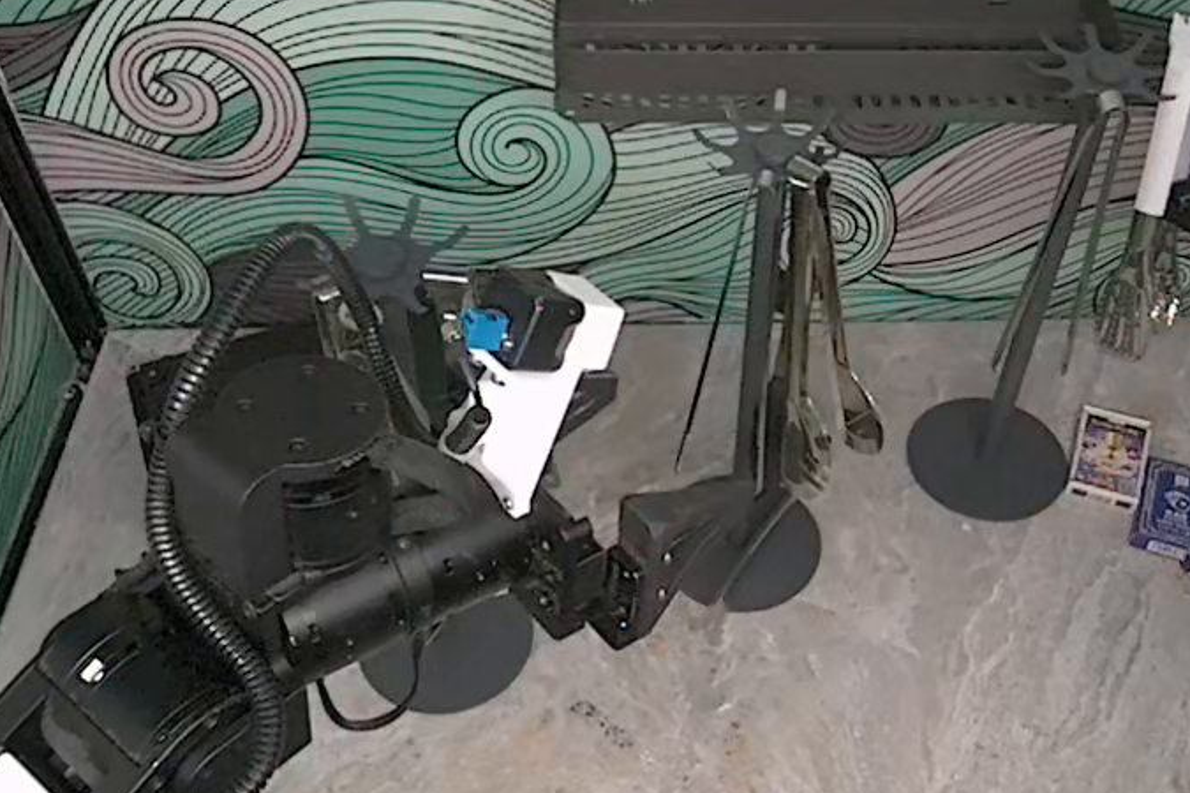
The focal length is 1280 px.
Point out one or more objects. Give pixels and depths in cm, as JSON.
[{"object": "black tipped locking tongs", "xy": [808, 200], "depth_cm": 75.2}, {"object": "slim silver tweezer tongs", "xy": [1148, 272], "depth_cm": 87.7}, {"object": "blue playing card box", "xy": [1175, 511], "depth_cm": 107.7}]
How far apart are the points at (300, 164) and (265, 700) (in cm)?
80.6
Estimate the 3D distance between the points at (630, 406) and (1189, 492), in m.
0.490
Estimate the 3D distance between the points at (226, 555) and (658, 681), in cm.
61.4
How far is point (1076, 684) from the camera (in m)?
1.002
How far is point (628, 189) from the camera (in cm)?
115.5
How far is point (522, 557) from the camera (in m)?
0.519
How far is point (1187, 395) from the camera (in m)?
1.200
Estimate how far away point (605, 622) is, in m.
0.532
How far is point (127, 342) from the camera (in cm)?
123.3
